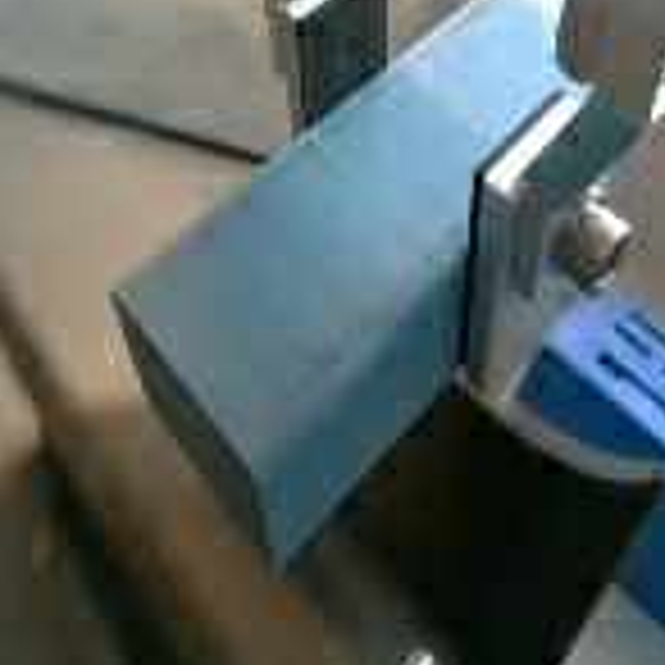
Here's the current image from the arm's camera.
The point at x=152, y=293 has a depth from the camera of 116mm.
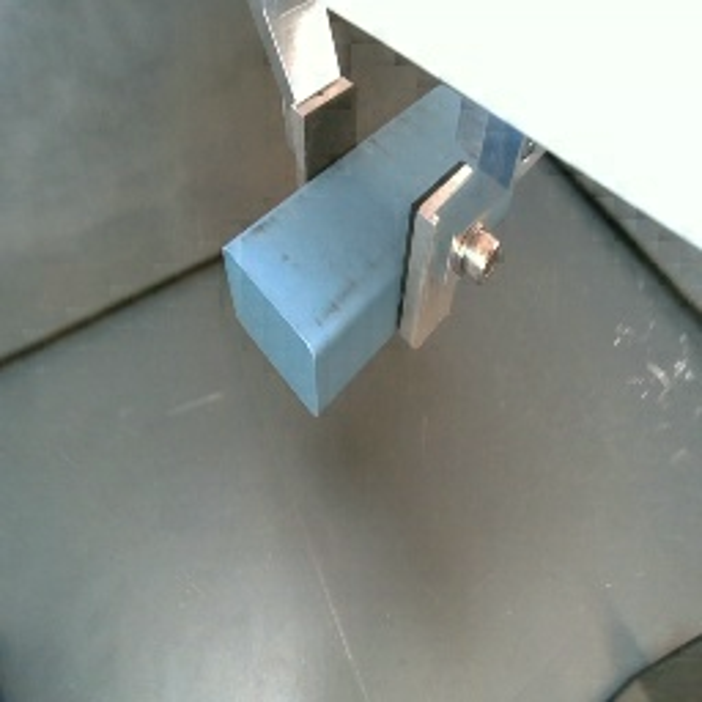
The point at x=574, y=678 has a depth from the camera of 181mm.
